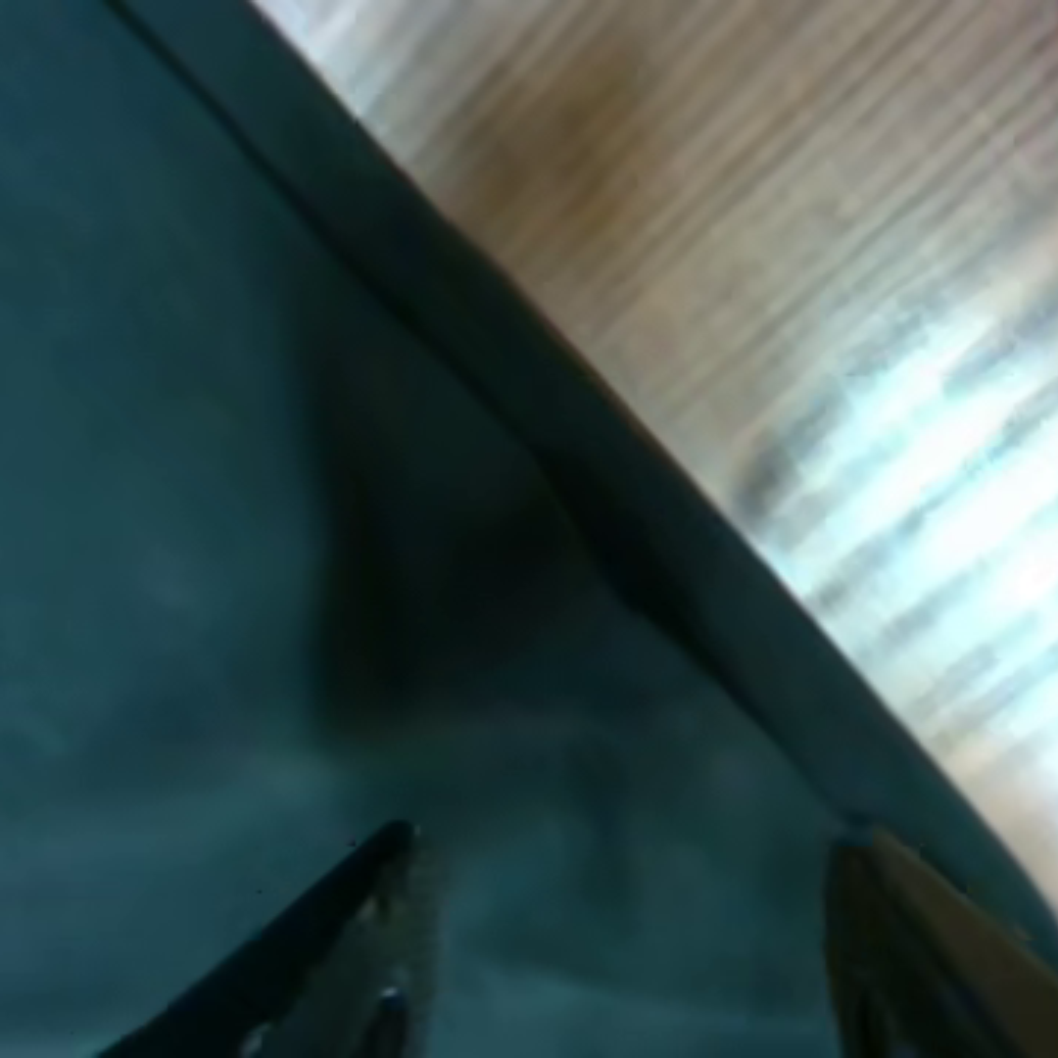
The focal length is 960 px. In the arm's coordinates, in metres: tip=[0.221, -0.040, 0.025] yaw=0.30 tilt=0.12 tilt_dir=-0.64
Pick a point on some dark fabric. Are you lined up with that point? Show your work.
Dark fabric: at (216, 571)
Spot straight below the gripper: (610, 643)
Gap right in the image ≈ -0.051 m
Gap up in the image ≈ 0.012 m
Image right, in the arm's axes = (cos(yaw), sin(yaw)) = (cos(0.30), sin(0.30)) = (0.955, 0.296)
Image up, in the arm's axes = (-sin(yaw), cos(yaw)) = (-0.296, 0.955)
Move = gap right * image right + gap up * image up = -0.051 * (0.955, 0.296) + 0.012 * (-0.296, 0.955) = (-0.052, -0.004) m
Goal = tip + move = (0.221, -0.040) + (-0.052, -0.004) = (0.169, -0.044) m
Length of the move = sqrt((-0.052)^2 + (-0.004)^2) = 0.052 m
Lined up (within 0.02 m)? 0.052 >= 0.02, so no
